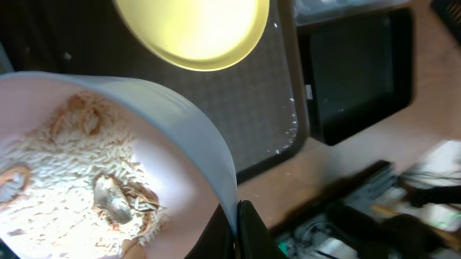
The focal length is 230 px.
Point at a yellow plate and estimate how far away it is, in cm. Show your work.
Pixel: (202, 33)
Opposite edges: (135, 35), (261, 35)
Span in the image = 261 − 135 = 126 px
Actual span ≈ 15.1 cm
Depth = focal length × actual span / span in the image = 230 × 15.1 / 126 = 27.6 cm
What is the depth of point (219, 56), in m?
0.293
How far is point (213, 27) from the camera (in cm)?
28.5
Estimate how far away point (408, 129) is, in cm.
55.2
